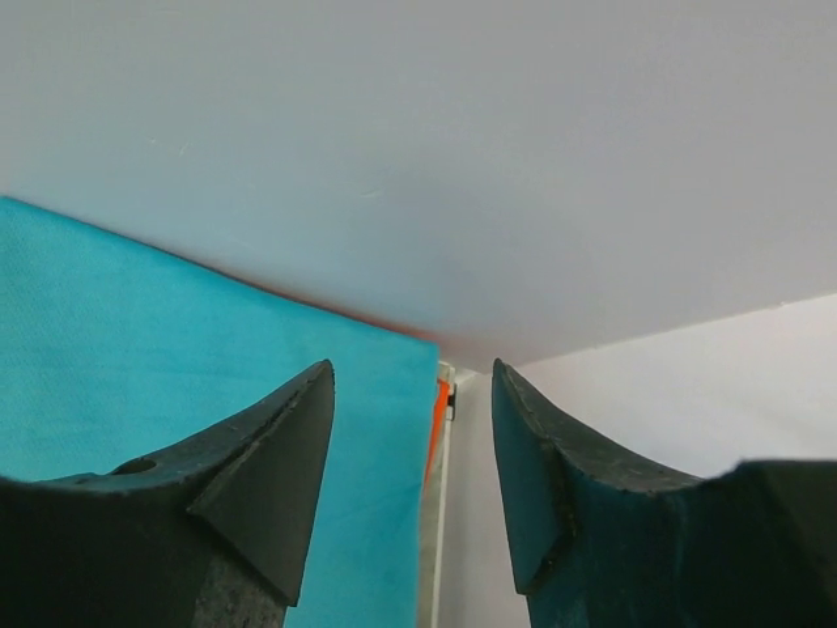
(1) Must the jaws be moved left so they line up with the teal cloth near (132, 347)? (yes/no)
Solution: yes
